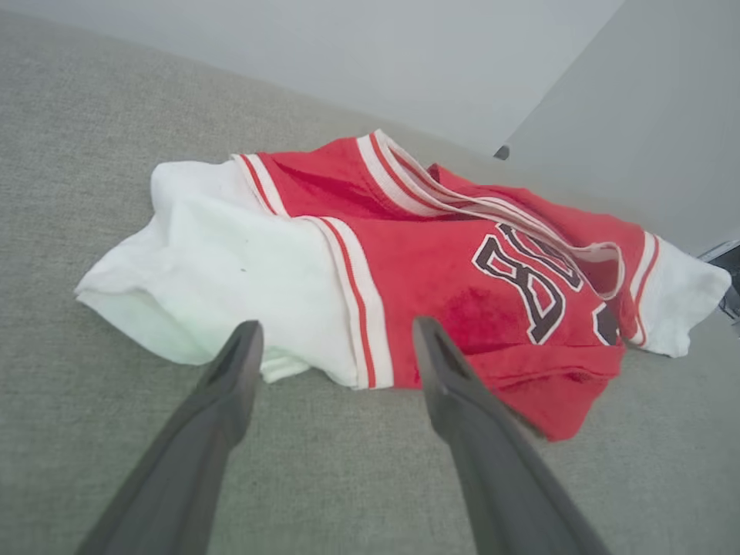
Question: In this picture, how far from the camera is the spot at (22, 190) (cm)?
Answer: 16.0cm

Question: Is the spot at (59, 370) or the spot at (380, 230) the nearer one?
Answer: the spot at (59, 370)

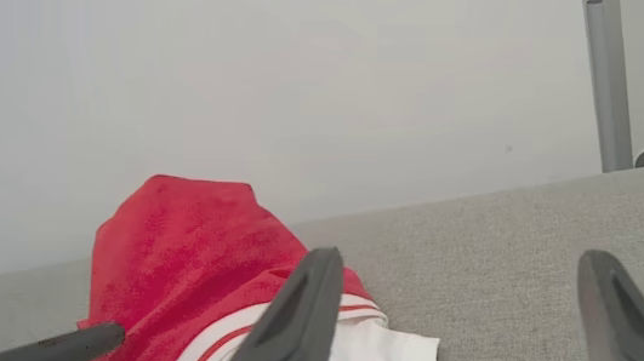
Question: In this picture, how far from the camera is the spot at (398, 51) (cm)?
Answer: 62.4cm

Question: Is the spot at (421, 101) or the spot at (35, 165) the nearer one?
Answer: the spot at (421, 101)

